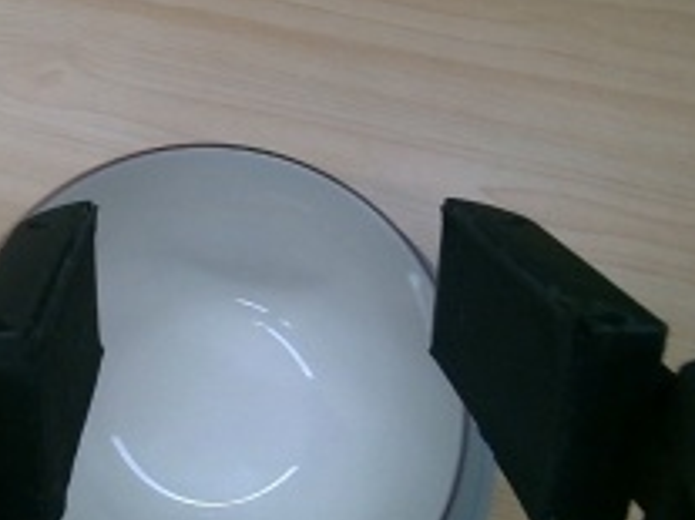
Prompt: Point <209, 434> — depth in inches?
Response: 8.6 inches.

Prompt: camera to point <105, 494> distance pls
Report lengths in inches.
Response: 8.0 inches.

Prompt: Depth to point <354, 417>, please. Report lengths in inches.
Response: 8.6 inches.

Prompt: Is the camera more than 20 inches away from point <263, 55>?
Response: No.

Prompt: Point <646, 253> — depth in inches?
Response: 10.0 inches.

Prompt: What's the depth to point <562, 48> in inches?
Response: 10.7 inches.

